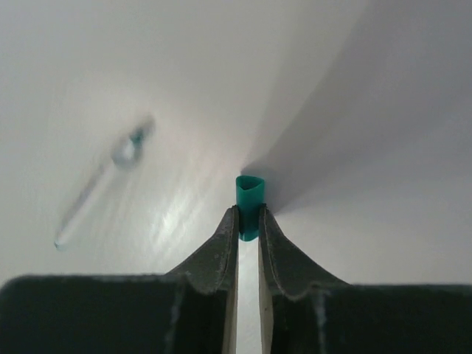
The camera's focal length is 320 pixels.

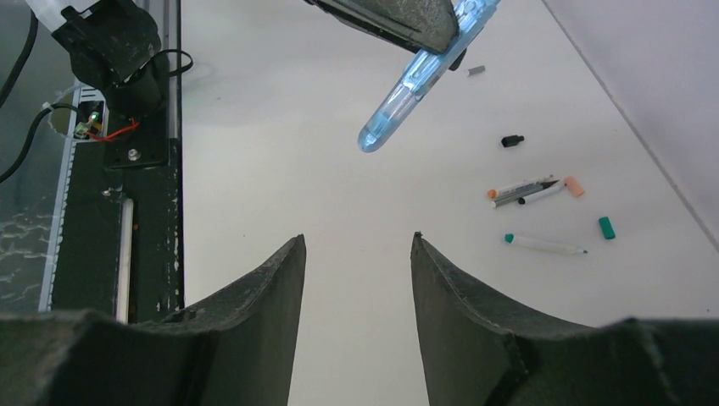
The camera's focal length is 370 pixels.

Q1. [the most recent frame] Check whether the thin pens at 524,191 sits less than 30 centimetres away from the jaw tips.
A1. no

